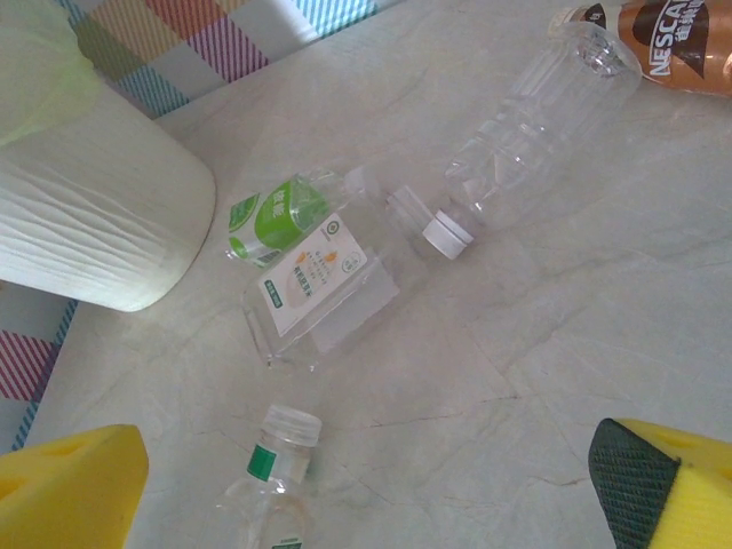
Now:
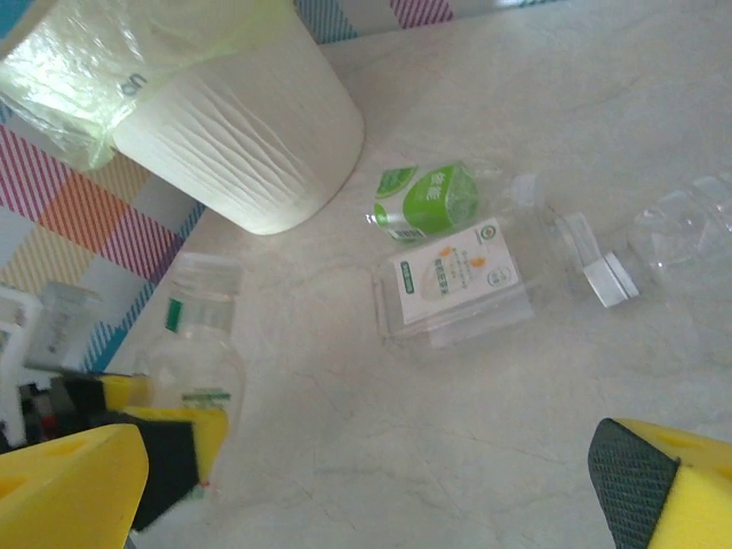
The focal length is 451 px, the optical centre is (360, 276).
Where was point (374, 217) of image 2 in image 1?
[234, 252]
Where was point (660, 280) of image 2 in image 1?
[486, 221]
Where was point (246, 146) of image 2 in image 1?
[87, 221]
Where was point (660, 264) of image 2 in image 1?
[477, 205]
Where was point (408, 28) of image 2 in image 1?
[233, 81]
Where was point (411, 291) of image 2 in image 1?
[279, 305]
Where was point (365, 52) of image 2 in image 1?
[200, 112]
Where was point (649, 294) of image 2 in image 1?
[483, 237]
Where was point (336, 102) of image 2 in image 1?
[175, 159]
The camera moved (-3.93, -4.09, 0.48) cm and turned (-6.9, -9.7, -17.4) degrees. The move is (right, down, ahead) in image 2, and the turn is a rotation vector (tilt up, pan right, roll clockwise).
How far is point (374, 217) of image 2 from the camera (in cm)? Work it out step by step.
Match in image 1: (234, 252)
Lens distortion: small
Corrected for the turn = (234, 252) rotated by (6.9, 9.7, 17.4) degrees = (332, 174)
Shift in y = 174 − 217 = -43 px
Pixels from centre = 174 − 276 = -102 px
Depth = (focal length × move down − pixels from centre × move ahead) / shift = (451 × (-4.09) − (-102) × 0.48) / (-43) = (-1844.59 − (-48.96)) / (-43) = -1795.63 / (-43) = 41.8 cm
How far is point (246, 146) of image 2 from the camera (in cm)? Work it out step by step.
Match in image 1: (87, 221)
Lens distortion: small
Corrected for the turn = (87, 221) rotated by (6.9, 9.7, 17.4) degrees = (209, 107)
Shift in y = 107 − 146 = -39 px
Pixels from centre = 107 − 276 = -169 px
Depth = (focal length × move down − pixels from centre × move ahead) / shift = (451 × (-4.09) − (-169) × 0.48) / (-39) = (-1844.59 − (-81.12)) / (-39) = -1763.47 / (-39) = 45.2 cm
